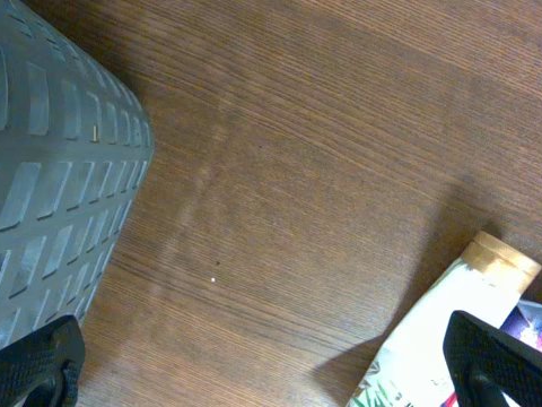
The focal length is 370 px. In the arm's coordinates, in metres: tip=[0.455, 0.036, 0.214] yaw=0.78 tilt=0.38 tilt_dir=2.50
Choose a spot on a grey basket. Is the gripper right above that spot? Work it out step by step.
Grey basket: at (28, 141)
Where the gripper would land: (280, 223)
Gap right in the picture ≈ -0.083 m
Gap up in the picture ≈ 0.051 m
Picture right, in the arm's axes = (cos(yaw), sin(yaw)) = (cos(0.78), sin(0.78)) = (0.711, 0.703)
Picture up, in the arm's axes = (-sin(yaw), cos(yaw)) = (-0.703, 0.711)
Move = gap right × picture right + gap up × picture up = -0.083 × (0.711, 0.703) + 0.051 × (-0.703, 0.711) = (-0.095, -0.022) m
New position = tip + move = (0.455, 0.036) + (-0.095, -0.022) = (0.360, 0.014) m
Length of the move = √((-0.095)² + (-0.022)²) = 0.098 m
Lined up (within 0.02 m)? 0.098 ≥ 0.02, so no
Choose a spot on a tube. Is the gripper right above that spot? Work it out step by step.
Tube: at (480, 287)
Where the gripper would land: (280, 223)
Gap right in the picture ≈ 0.149 m
Gap up in the picture ≈ -0.039 m
Picture right, in the arm's axes = (cos(yaw), sin(yaw)) = (cos(0.78), sin(0.78)) = (0.711, 0.703)
Picture up, in the arm's axes = (-sin(yaw), cos(yaw)) = (-0.703, 0.711)
Move = gap right × picture right + gap up × picture up = 0.149 × (0.711, 0.703) + (-0.039) × (-0.703, 0.711) = (0.133, 0.077) m
New position = tip + move = (0.455, 0.036) + (0.133, 0.077) = (0.588, 0.113) m
Length of the move = √(0.133² + 0.077²) = 0.154 m
Lined up (within 0.02 m)? 0.154 ≥ 0.02, so no
